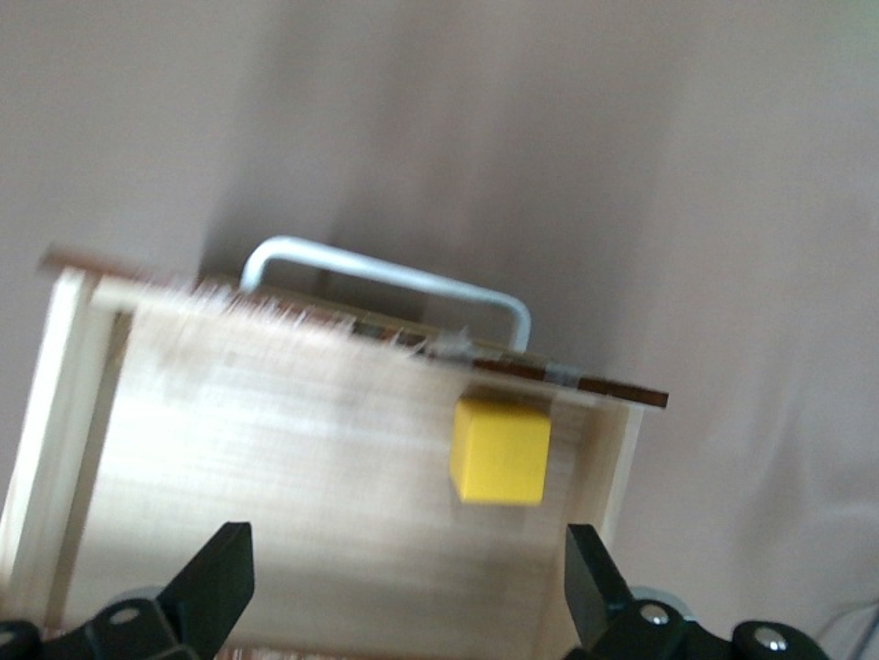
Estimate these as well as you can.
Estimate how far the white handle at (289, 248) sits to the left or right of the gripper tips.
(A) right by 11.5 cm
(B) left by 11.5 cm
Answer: B
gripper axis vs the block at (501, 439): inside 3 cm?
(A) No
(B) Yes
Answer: A
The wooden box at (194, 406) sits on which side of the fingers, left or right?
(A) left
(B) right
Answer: A
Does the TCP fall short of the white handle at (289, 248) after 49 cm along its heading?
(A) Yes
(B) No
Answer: B
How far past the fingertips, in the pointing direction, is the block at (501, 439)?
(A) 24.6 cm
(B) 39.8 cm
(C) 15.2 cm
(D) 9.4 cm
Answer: C
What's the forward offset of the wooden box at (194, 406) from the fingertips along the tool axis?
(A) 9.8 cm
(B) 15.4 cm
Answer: B
